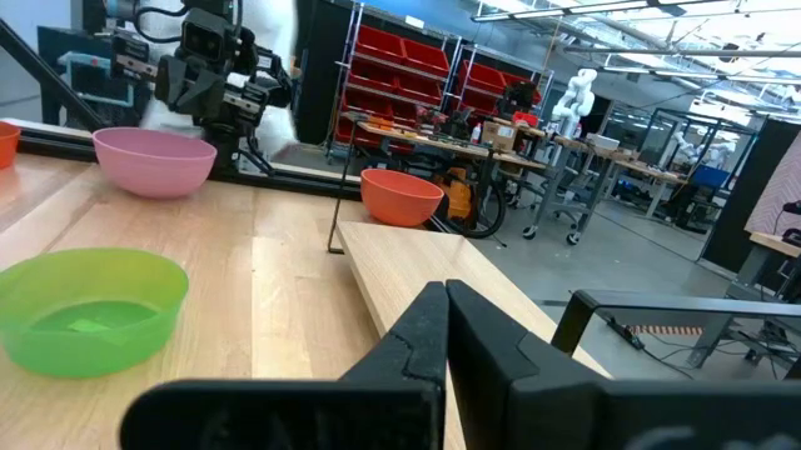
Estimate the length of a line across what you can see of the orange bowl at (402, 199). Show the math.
Actual size ≈ 13.1 cm
Edge pixels: (361, 190), (436, 209)
Size in the image = sqrt((436 - 361)^2 + (209 - 190)^2) = 77 px
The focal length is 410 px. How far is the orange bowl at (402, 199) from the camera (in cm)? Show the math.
Depth = focal length * actual size / size in the image = 410 * 13.1 / 77 = 69.8 cm
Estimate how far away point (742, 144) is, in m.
4.751
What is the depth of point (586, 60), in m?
4.859
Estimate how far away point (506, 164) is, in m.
3.627
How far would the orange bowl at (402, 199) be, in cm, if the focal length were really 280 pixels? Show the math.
Depth = focal length * actual size / size in the image = 280 * 13.1 / 77 = 47.6 cm
